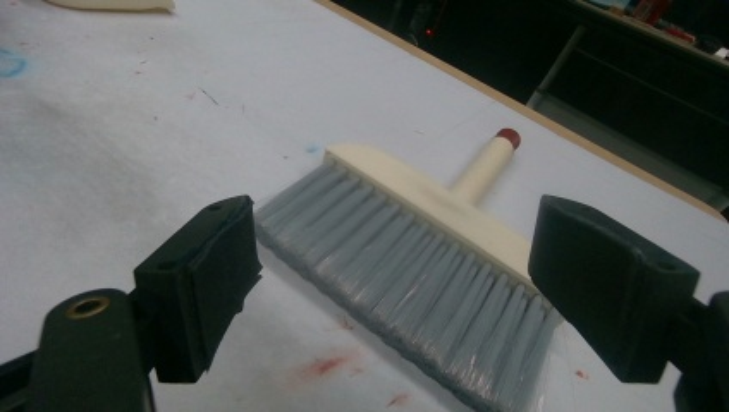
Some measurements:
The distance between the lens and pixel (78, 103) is 223 millimetres.
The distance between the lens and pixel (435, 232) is 205 millimetres.
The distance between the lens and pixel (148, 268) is 65 millimetres.
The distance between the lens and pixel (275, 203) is 190 millimetres.
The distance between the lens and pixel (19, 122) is 199 millimetres.
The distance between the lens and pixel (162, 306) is 65 millimetres.
